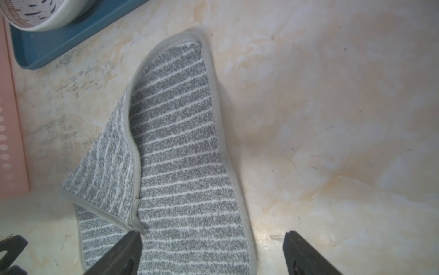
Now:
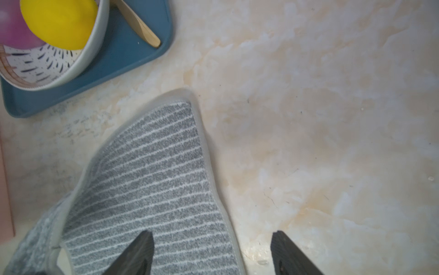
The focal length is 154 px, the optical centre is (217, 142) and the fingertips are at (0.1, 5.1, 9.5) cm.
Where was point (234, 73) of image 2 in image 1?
[256, 1]
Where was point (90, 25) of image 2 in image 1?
out of view
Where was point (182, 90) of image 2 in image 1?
[191, 29]
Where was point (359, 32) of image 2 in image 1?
out of view
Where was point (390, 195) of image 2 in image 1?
out of view
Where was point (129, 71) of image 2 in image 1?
[133, 10]
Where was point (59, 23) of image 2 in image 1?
out of view
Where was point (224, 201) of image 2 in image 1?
[234, 163]
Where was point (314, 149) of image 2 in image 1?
[359, 99]
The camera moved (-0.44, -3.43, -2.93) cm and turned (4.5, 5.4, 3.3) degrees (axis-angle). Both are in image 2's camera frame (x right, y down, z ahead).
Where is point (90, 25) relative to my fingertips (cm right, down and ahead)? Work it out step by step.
Match in image 1: out of view, so can't triangulate
Depth by eye: about 18.8 cm
Right of the camera: about -15.5 cm
Down from the camera: about -13.4 cm
From the fingertips = (right, down, depth) - fingertips = (-15.5, -13.4, 18.8) - (0.1, 5.1, 9.5) = (-15.6, -18.5, 9.3) cm
Between the fingers? no
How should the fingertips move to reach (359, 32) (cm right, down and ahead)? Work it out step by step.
Match in image 1: out of view, so can't triangulate
Depth by eye: about 15.5 cm
Right of the camera: about 14.4 cm
Down from the camera: about -10.4 cm
From the fingertips = (right, down, depth) - fingertips = (14.4, -10.4, 15.5) - (0.1, 5.1, 9.5) = (14.3, -15.5, 6.0) cm
Between the fingers? no
